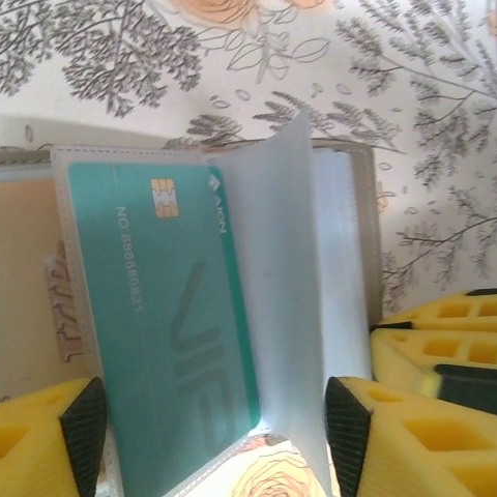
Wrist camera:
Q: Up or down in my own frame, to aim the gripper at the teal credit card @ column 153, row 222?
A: It's up.
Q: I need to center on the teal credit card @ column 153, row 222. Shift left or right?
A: Left, no doubt.
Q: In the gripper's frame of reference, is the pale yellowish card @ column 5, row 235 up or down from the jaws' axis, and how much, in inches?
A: Go 1.0 in up.
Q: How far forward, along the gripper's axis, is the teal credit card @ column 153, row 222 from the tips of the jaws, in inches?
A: Looks like 1.2 in.
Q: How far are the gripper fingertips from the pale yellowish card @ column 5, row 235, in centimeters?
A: That's about 7.4 cm.
